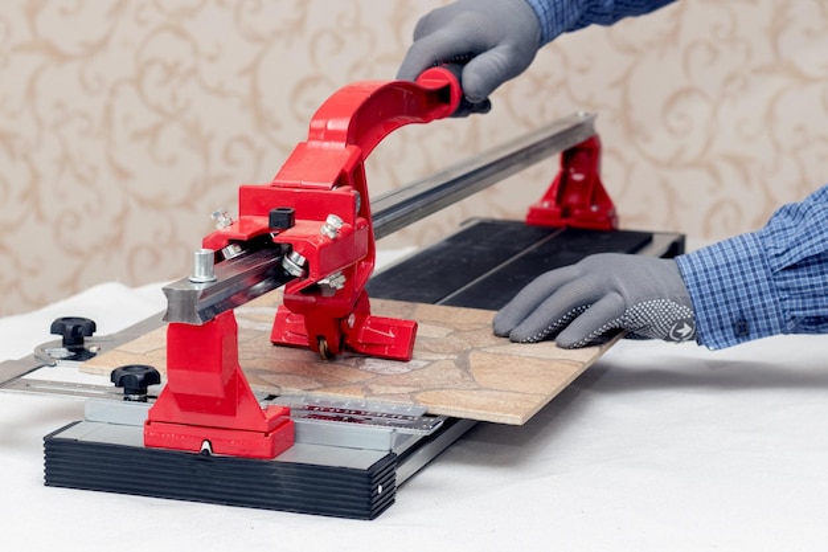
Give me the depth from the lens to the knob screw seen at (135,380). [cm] ~171.2 cm
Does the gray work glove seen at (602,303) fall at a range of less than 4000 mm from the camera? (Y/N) Y
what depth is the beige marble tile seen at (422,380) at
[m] ~1.783 m
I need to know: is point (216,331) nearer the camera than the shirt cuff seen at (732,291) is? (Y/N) Y
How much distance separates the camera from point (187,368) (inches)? ~63.4 in
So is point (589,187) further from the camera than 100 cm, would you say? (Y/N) Y
